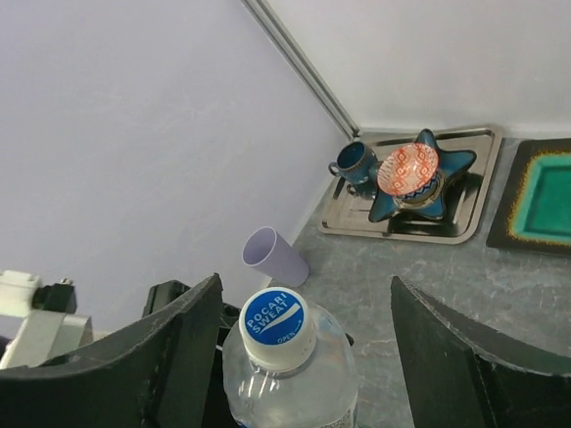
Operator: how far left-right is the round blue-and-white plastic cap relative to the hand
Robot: The left/right gap between the gripper fingers and the round blue-and-white plastic cap measures 12 mm left.
